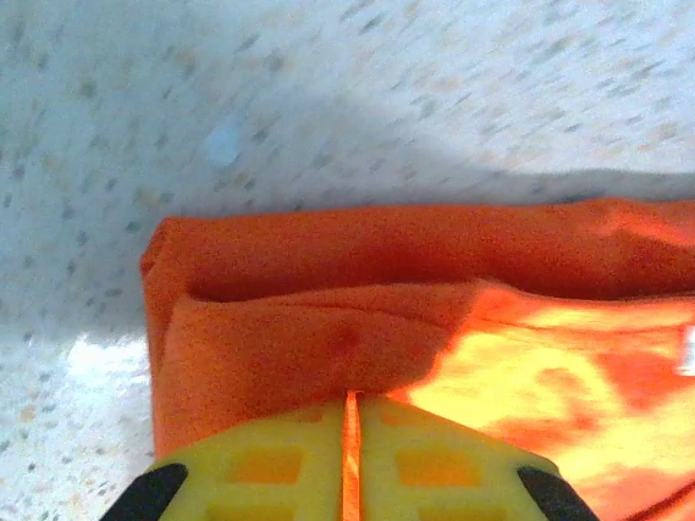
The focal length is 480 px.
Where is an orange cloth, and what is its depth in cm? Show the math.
Position in the image: (530, 323)
Opposite edges: (152, 367), (676, 367)
Apparent size = 676 − 152 = 524 px
True size ≈ 12.2 cm
Depth = focal length × true size / apparent size = 480 × 12.2 / 524 = 11.2 cm
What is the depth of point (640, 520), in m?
0.14
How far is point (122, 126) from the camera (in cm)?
9.0
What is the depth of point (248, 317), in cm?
9.0
